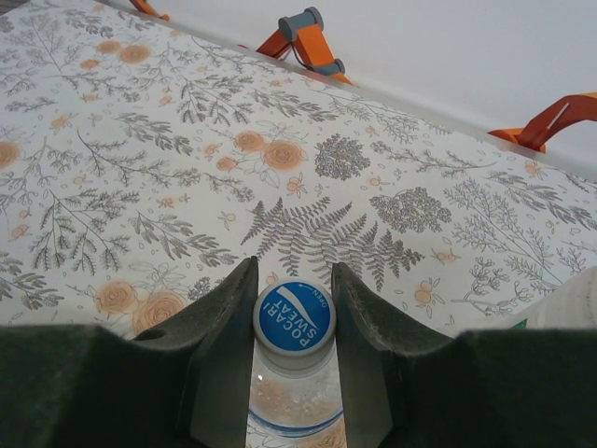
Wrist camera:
Determine whether the blue cap at <295, 317> is within 2 inches of the end-effector fingertips. (yes/no)
Yes
